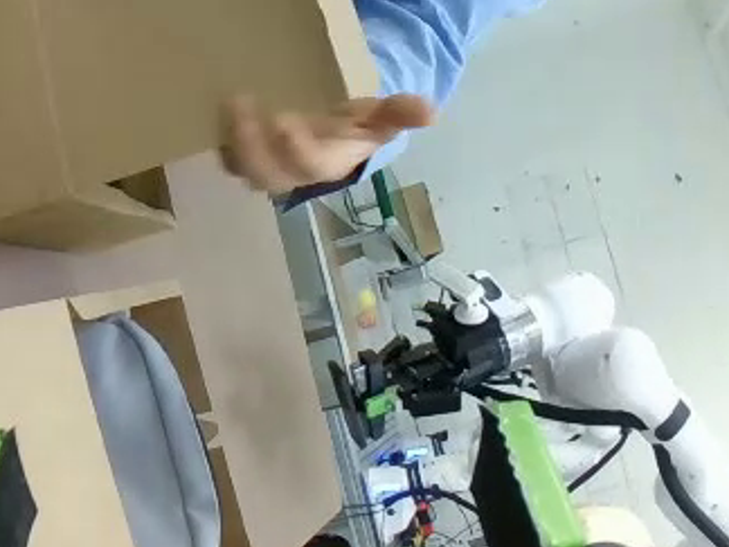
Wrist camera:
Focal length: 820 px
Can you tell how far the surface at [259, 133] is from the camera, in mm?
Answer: 423 mm
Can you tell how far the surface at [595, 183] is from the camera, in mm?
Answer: 3648 mm
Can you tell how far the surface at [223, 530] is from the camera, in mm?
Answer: 606 mm
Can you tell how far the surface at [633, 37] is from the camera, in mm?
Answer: 3751 mm
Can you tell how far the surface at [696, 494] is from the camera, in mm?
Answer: 937 mm
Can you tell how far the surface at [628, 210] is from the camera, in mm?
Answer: 3605 mm
